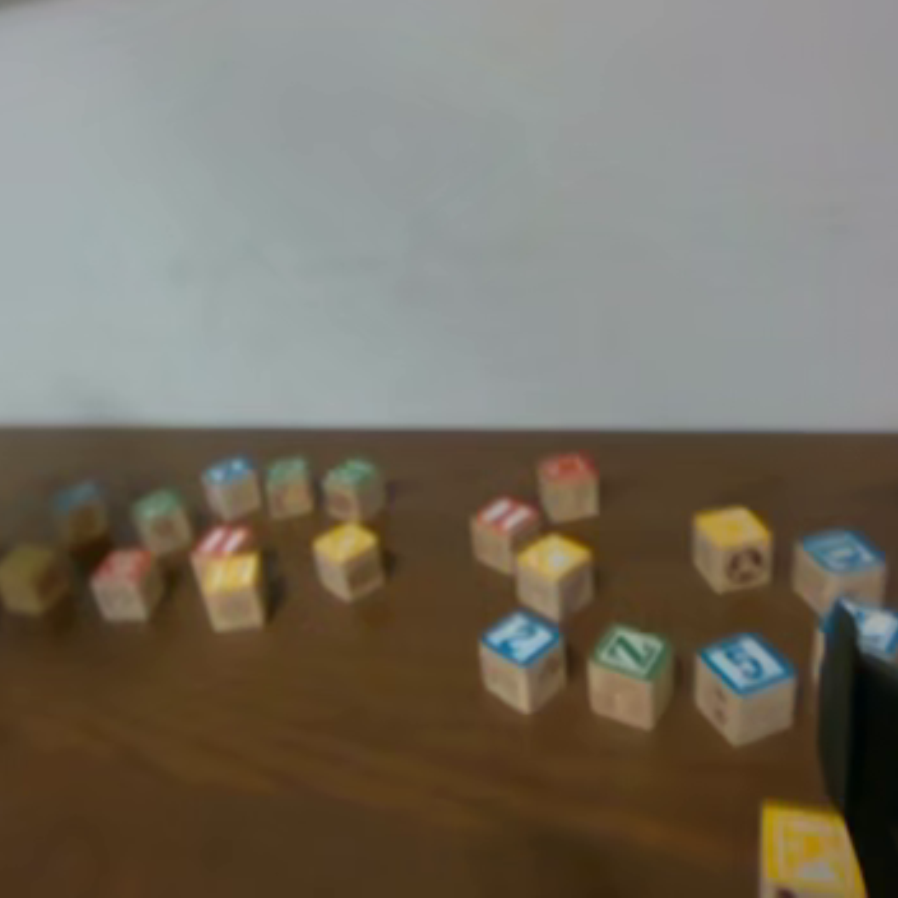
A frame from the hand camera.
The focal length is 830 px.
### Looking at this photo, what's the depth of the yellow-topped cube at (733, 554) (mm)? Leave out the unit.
437

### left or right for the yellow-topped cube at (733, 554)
right

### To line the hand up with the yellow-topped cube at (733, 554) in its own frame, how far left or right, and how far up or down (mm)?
181 to the right and 168 down

